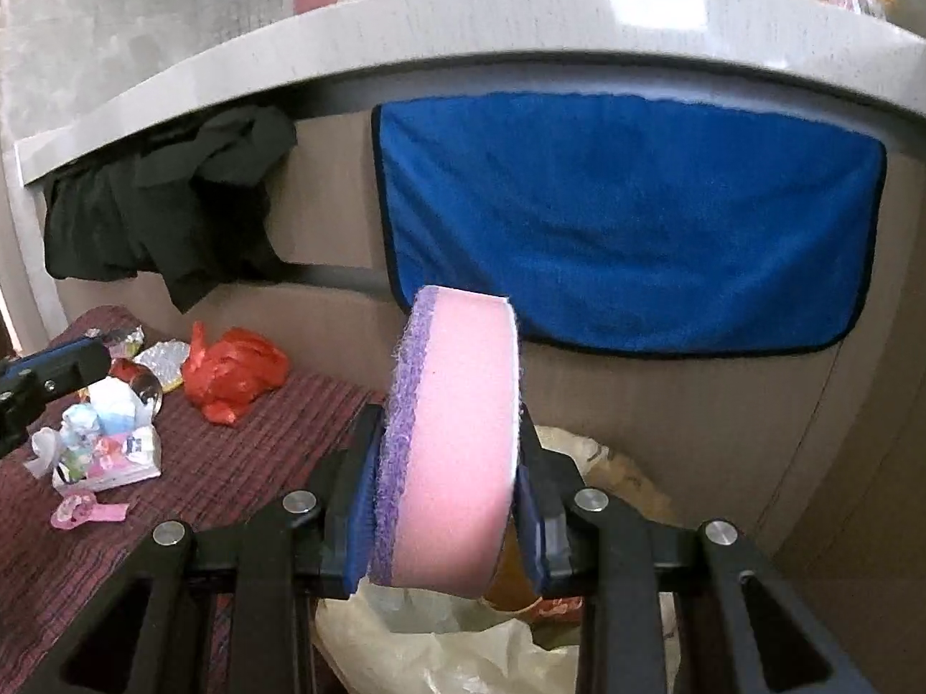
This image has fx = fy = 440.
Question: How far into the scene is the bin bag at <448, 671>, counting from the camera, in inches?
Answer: 5.7

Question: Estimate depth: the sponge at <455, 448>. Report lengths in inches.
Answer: 3.5

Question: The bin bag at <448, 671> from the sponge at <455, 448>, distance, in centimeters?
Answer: 14.5

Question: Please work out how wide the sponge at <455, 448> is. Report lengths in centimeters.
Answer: 3.0

